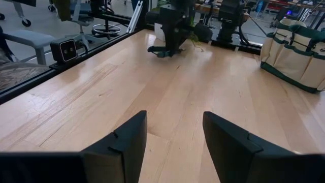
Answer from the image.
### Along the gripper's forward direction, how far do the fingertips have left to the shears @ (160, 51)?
about 40.2 centimetres

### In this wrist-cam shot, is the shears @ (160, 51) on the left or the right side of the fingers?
left

